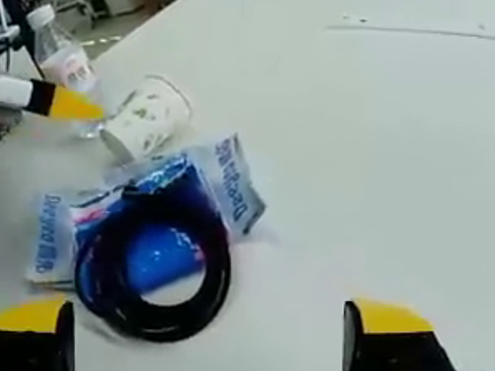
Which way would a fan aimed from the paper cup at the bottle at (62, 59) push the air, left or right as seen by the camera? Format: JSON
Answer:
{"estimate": "left"}
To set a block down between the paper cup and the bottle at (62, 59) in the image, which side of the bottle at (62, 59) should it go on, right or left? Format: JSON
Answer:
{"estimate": "right"}
